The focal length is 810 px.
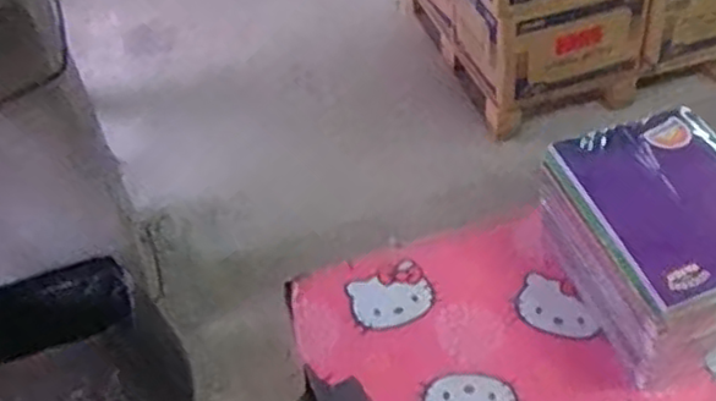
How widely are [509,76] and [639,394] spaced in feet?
5.080

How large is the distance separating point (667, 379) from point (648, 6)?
1.693 meters

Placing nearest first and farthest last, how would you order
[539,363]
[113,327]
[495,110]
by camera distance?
[539,363] < [113,327] < [495,110]

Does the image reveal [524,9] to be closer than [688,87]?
Yes

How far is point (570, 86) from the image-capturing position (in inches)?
89.22

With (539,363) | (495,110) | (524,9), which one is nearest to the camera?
(539,363)

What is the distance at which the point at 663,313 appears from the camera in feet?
2.038

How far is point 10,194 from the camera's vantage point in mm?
1595

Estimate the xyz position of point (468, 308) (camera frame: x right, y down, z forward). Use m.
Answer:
(0.107, 0.105, 0.782)

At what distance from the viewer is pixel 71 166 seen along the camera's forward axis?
1.638 metres

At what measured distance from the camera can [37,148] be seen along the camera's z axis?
155.6 centimetres

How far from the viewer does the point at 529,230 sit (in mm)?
818

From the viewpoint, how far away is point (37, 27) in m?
1.343

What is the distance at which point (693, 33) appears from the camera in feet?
7.483

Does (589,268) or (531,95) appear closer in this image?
(589,268)

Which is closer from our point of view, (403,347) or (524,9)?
(403,347)

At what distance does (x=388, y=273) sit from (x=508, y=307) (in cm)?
12.4

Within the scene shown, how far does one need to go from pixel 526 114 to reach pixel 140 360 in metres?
1.243

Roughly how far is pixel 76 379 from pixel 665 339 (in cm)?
120.4

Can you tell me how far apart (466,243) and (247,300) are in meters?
1.174

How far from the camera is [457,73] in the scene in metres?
2.472

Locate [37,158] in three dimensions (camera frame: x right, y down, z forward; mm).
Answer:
(-596, -80, 1567)

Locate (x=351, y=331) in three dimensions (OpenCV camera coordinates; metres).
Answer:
(-0.005, 0.125, 0.779)
